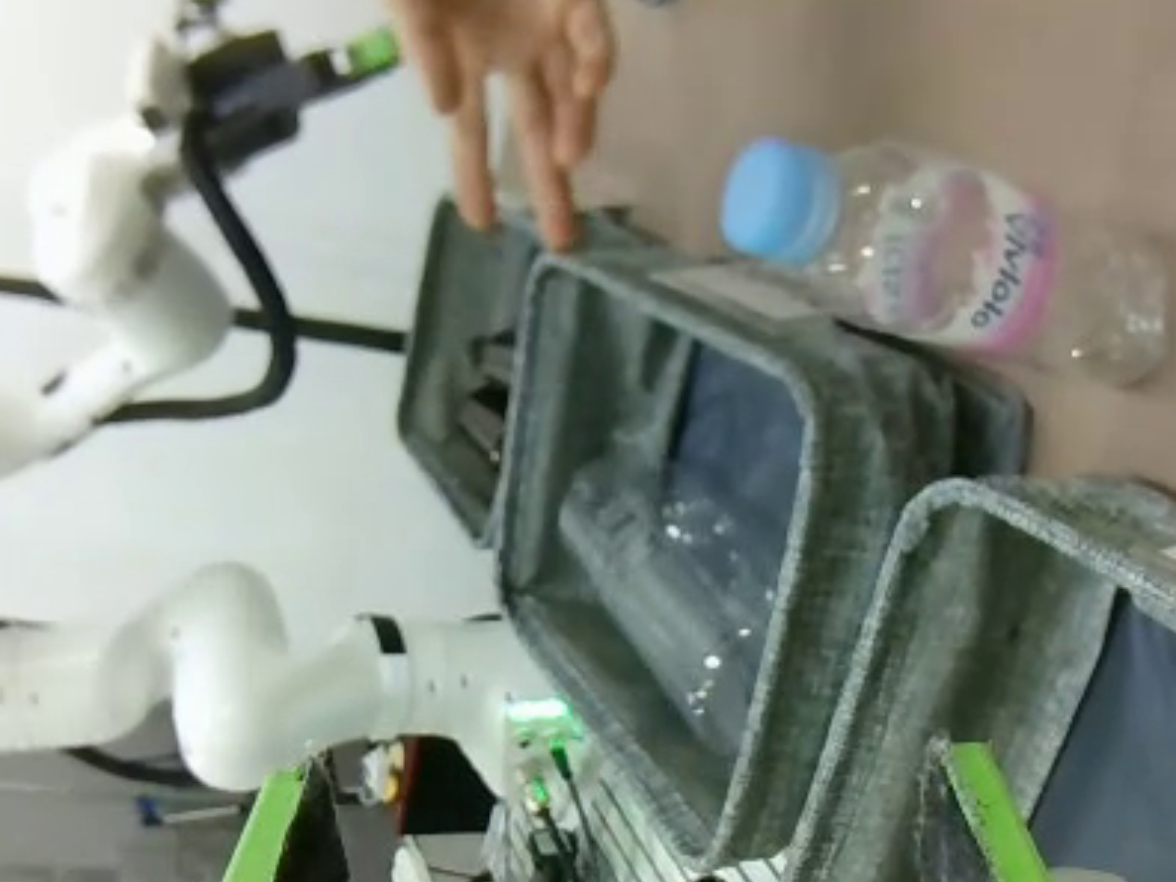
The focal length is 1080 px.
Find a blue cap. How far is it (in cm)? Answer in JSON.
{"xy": [785, 185], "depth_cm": 27.3}
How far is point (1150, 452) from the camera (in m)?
0.346
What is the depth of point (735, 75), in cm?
63.0
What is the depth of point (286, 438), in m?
1.627
